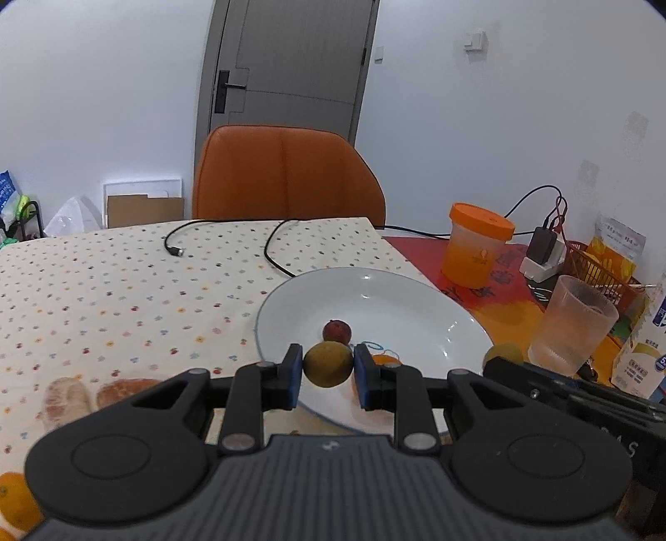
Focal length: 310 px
Depth reading at pixel <237, 297>?
A. 0.91 metres
B. 0.32 metres
C. 0.19 metres
D. 0.54 metres
B
Along the optical axis, what's the offset from pixel <83, 252> to pixel <245, 57>?
A. 0.90 metres
B. 0.33 metres
C. 0.55 metres
D. 0.20 metres
A
Less than 0.1 metres between the lens and pixel <104, 368>?
A. No
B. Yes
A
Estimate depth: pixel <290, 186>.
A. 1.36 metres
B. 2.70 metres
C. 5.35 metres
D. 0.68 metres
D
Depth estimate for pixel <432, 152>, please.
A. 4.02 metres
B. 2.11 metres
C. 0.58 metres
D. 1.11 metres
D
What's the depth to pixel <444, 331>?
A. 0.15 metres
B. 0.55 metres
C. 0.29 metres
D. 1.03 metres
C
